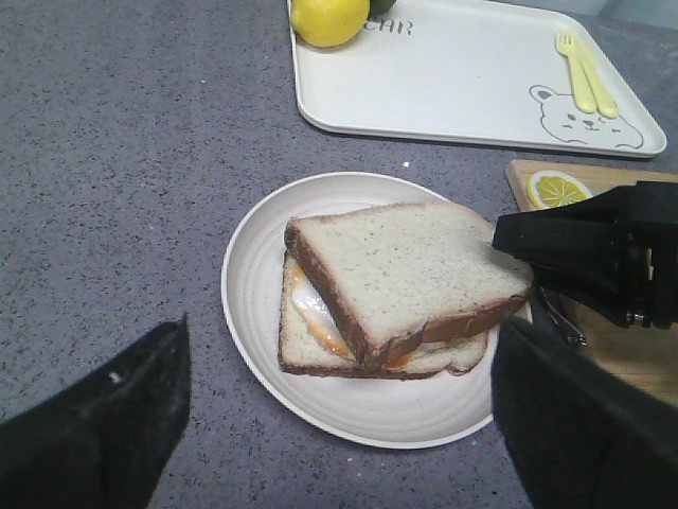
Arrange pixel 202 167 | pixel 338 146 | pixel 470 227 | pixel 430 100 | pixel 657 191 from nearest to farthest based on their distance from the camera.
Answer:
pixel 657 191
pixel 470 227
pixel 202 167
pixel 338 146
pixel 430 100

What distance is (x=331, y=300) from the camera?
0.297m

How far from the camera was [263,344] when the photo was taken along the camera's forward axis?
30.2cm

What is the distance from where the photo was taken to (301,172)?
409 mm

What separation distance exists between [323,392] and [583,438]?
22.9 cm

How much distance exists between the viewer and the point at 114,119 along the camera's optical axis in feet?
1.330

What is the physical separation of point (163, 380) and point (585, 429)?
6.8cm

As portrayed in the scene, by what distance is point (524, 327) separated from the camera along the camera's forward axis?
0.099 m

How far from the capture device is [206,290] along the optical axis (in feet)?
1.070

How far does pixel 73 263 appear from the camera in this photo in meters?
0.320

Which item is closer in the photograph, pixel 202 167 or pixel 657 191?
pixel 657 191

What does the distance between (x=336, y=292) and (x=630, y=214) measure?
150 mm

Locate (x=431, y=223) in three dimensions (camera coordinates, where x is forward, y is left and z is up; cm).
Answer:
(34.5, -6.1, 0.5)

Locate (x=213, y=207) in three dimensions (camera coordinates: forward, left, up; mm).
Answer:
(369, 90, 17)

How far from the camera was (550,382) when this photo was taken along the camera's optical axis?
0.285 feet

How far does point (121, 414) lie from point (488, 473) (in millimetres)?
262

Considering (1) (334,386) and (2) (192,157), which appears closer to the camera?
(1) (334,386)

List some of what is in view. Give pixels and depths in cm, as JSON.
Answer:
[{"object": "white tray", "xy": [456, 74], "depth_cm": 54.3}, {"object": "bread", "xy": [408, 266], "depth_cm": 30.8}, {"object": "sandwich", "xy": [308, 339], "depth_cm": 29.8}, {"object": "lemon slice", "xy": [558, 190], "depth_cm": 43.0}, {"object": "round white plate", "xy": [255, 319], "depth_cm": 31.2}]
